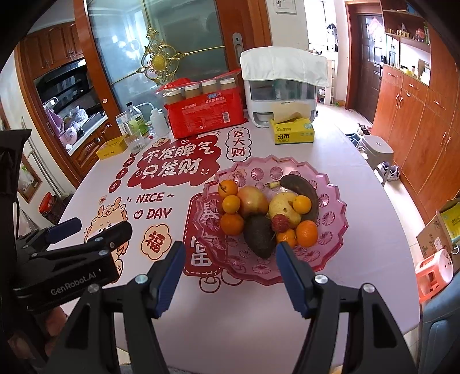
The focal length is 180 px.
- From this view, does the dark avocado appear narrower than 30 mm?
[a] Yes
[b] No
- b
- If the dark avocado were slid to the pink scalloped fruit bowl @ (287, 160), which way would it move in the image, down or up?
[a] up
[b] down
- a
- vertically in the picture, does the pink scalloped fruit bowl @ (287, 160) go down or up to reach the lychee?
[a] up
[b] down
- b
